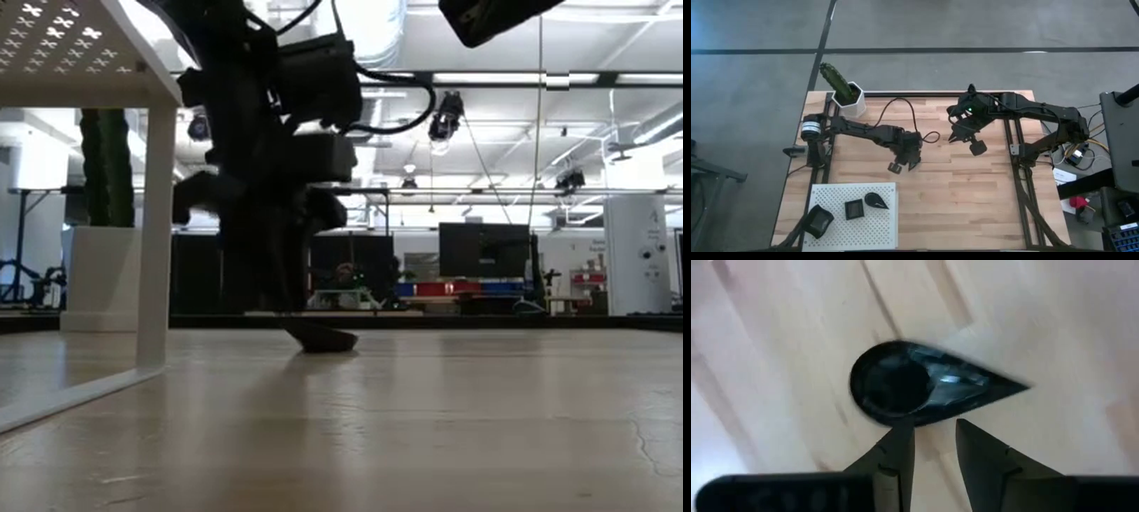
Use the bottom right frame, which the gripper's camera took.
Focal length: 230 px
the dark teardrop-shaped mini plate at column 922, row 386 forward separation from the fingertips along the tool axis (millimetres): 32
